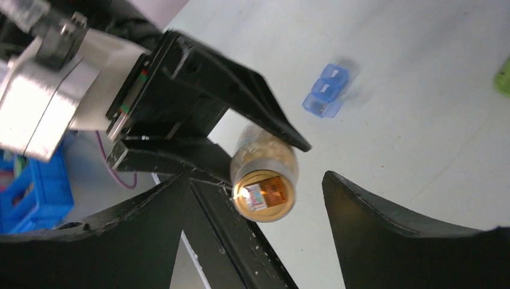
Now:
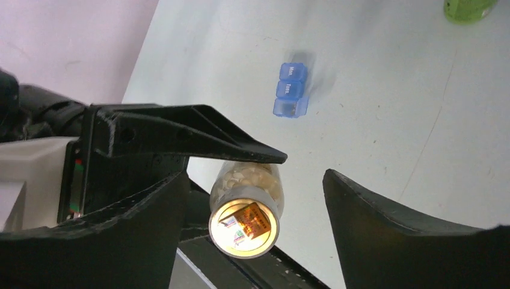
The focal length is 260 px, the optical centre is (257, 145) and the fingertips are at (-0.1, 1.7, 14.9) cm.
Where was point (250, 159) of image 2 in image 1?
[280, 135]
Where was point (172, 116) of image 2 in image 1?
[232, 69]
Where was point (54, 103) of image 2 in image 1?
[135, 17]
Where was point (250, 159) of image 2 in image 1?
[280, 135]
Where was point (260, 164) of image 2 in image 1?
[287, 144]
